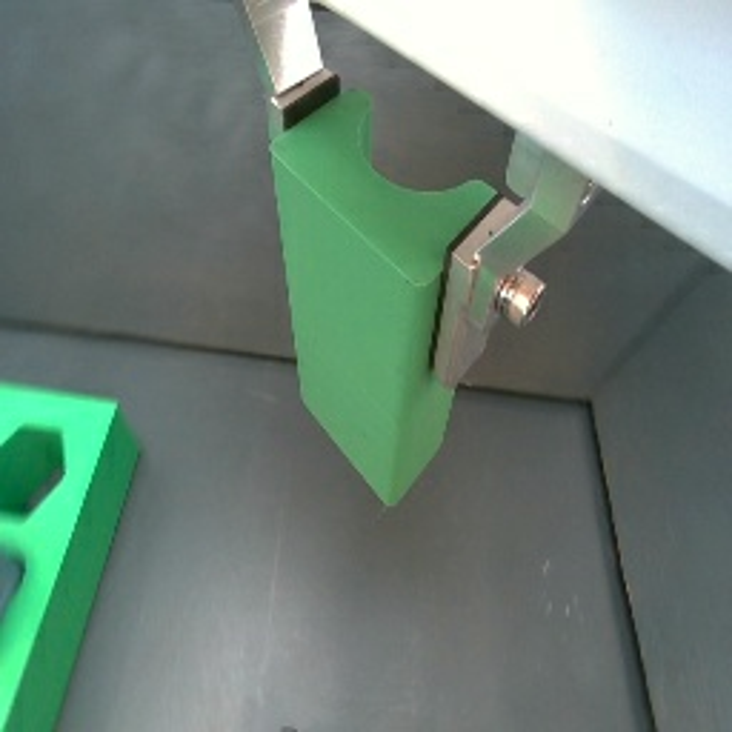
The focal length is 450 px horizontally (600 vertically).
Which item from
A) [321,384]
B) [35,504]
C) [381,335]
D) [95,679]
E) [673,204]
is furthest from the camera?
[35,504]

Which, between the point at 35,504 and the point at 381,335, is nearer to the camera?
the point at 381,335

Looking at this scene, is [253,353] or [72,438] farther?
[253,353]

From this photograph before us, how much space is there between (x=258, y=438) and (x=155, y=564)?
99 mm

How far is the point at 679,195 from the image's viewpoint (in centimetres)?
6.4

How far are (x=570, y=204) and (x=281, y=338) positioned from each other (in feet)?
1.015

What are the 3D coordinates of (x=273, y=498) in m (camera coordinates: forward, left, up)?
(0.337, 0.064, -0.075)

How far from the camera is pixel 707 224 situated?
63 millimetres

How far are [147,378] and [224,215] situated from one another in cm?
12.3

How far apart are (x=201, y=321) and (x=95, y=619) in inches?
7.18

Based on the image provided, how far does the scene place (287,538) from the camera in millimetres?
325

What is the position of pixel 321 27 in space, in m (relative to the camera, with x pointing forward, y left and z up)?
(0.338, 0.027, 0.194)

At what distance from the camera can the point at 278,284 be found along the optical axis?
0.372 metres

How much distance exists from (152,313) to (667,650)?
42.4 centimetres

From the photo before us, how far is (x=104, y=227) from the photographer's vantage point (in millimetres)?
369

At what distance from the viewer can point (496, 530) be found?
1.101 feet

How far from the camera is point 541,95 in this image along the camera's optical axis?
70 millimetres

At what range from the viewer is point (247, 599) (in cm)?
30.5

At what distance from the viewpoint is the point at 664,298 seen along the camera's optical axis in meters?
0.362

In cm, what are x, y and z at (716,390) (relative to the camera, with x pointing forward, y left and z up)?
(31.8, -25.9, -1.3)

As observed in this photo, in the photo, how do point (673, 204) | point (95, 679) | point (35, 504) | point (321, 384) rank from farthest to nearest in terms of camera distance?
point (35, 504) > point (95, 679) > point (321, 384) > point (673, 204)

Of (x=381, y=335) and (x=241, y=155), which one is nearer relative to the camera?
(x=381, y=335)

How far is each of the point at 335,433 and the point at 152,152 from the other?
27.1 centimetres
